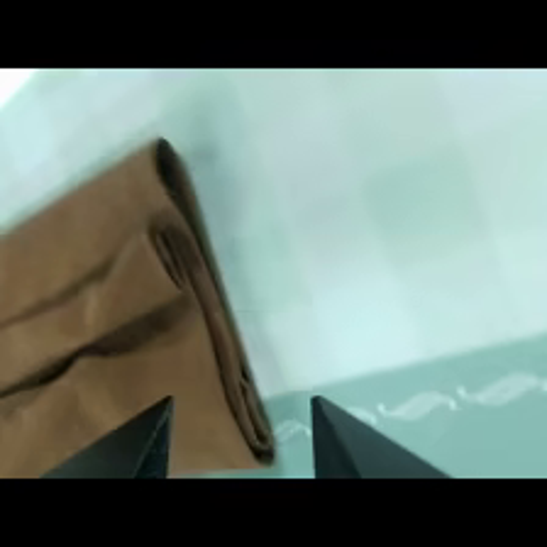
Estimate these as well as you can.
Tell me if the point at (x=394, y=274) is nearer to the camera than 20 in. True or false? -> true
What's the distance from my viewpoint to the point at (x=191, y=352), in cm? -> Roughly 28.1 cm.
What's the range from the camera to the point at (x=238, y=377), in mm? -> It's about 276 mm away.
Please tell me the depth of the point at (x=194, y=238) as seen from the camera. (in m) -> 0.268 m, roughly.
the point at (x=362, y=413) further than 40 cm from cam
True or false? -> false
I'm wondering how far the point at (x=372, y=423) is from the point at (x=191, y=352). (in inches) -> Estimated: 3.7 in.
